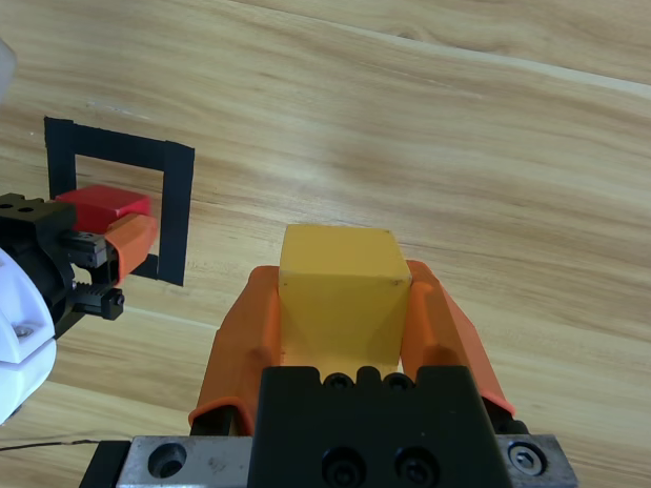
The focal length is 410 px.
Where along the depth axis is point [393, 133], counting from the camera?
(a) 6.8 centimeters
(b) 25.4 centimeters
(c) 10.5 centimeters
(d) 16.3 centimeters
b
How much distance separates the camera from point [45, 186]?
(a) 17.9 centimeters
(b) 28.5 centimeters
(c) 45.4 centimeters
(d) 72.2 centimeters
b
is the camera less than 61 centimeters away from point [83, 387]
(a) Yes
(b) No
a
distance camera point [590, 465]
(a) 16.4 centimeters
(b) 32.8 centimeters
b
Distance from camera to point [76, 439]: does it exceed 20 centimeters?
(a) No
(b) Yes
b
